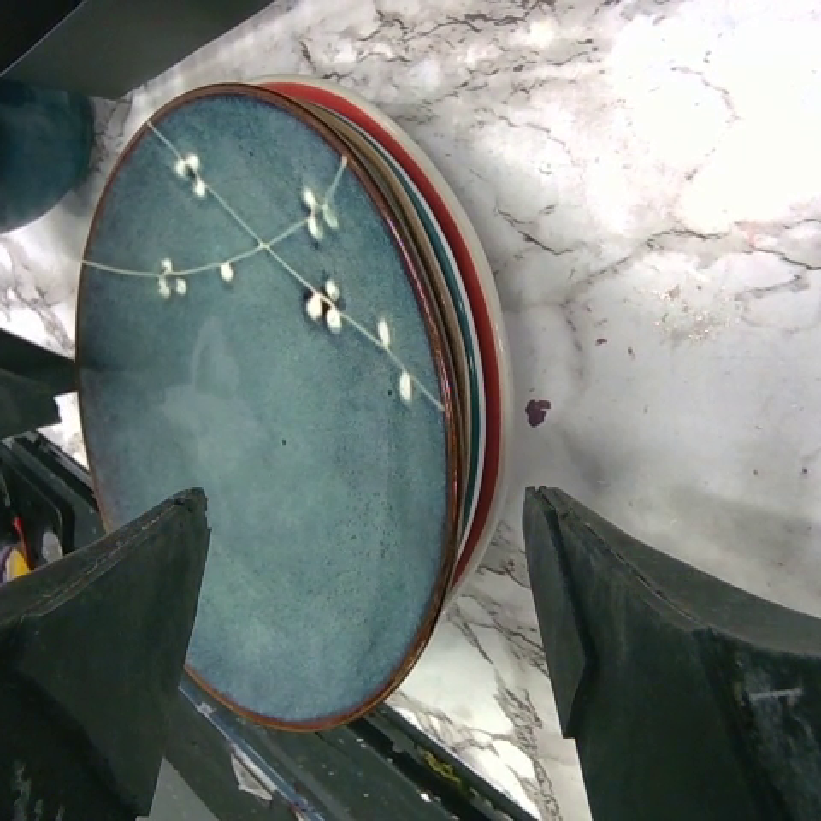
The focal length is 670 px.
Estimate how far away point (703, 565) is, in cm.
18.2
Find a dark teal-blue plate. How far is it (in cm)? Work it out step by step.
Location: (265, 368)
Opposite edges: (221, 85), (314, 727)
Size in the image = sqrt((314 - 221)^2 + (727 - 85)^2) = 649 px
Physical size ≈ 19.1 cm
Distance from the camera = focal length * physical size / size in the image = 670 * 19.1 / 649 = 19.7 cm
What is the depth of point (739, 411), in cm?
17.0
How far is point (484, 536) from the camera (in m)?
0.191
